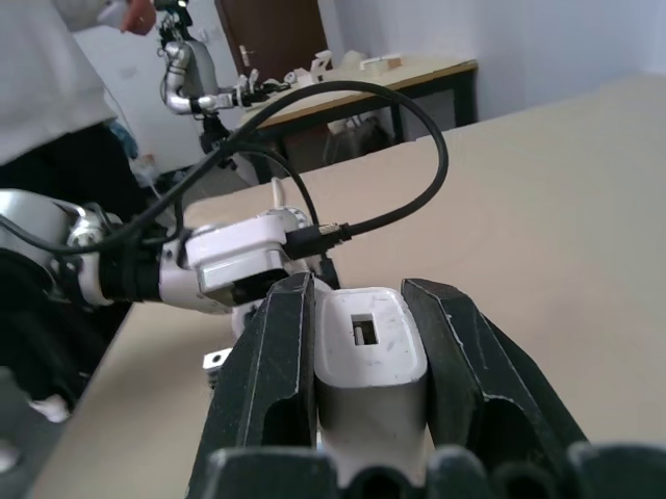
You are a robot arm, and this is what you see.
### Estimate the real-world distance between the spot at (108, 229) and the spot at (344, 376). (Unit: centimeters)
26.5

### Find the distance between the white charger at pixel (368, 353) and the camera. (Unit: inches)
3.1

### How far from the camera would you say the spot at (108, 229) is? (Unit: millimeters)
285

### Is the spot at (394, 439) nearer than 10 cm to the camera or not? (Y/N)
Y

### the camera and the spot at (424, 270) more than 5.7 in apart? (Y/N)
Y

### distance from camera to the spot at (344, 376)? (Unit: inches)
2.9

